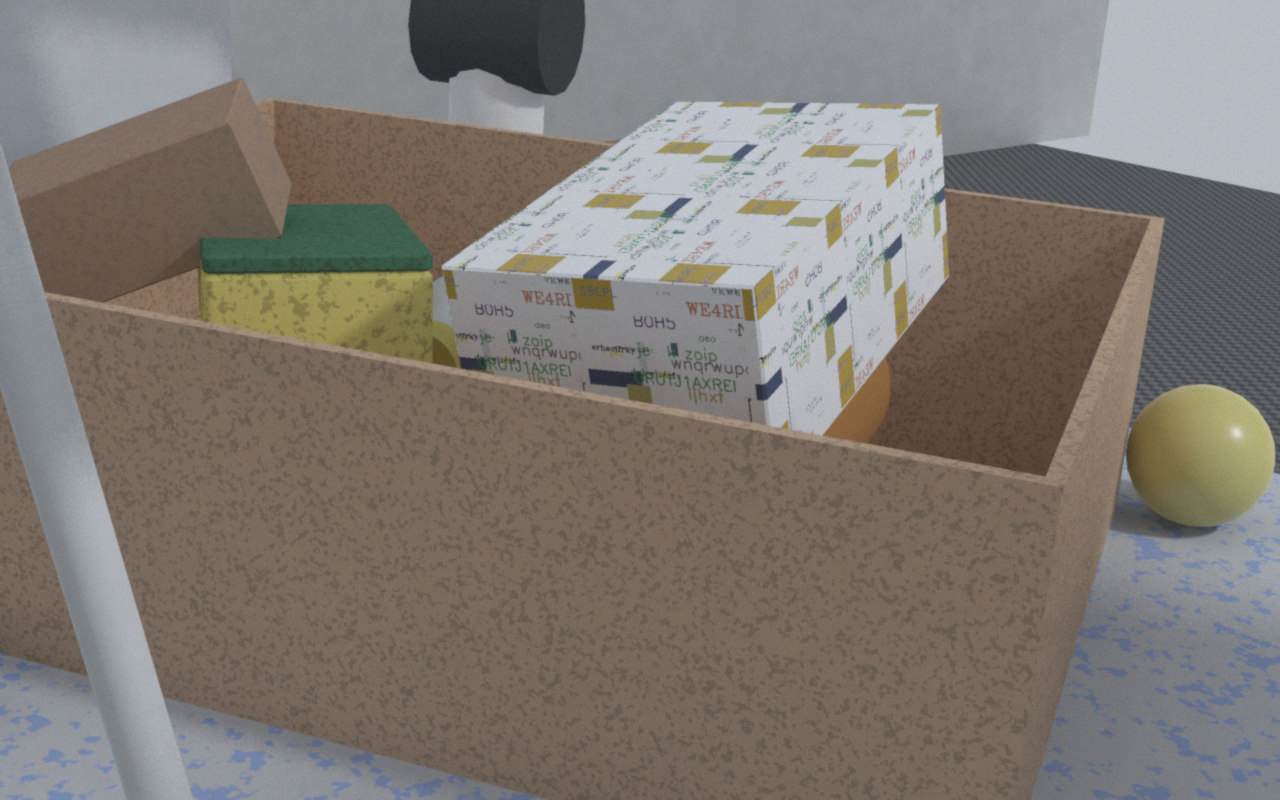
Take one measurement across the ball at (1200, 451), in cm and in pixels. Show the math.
Real span ≈ 5.5 cm
Endpoints: (1200, 385), (1200, 526)
Span in the image = 526 - 385 = 141 px
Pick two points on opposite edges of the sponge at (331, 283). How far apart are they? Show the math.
Real span ≈ 7.4 cm
Endpoints: (198, 283), (432, 283)
Span in the image = 432 - 198 = 234 px
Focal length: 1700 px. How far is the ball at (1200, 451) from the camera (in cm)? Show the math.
Depth = focal length × real span / span in the image = 1700 × 5.5 / 141 = 66.3 cm
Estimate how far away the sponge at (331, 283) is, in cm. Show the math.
Depth = focal length × real span / span in the image = 1700 × 7.4 / 234 = 53.8 cm
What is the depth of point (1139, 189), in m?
5.01
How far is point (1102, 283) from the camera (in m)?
0.67
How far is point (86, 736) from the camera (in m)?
0.49
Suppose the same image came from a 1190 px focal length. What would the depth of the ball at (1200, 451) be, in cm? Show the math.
Depth = focal length × real span / span in the image = 1190 × 5.5 / 141 = 46.4 cm
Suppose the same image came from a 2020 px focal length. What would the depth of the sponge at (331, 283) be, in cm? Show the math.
Depth = focal length × real span / span in the image = 2020 × 7.4 / 234 = 63.9 cm
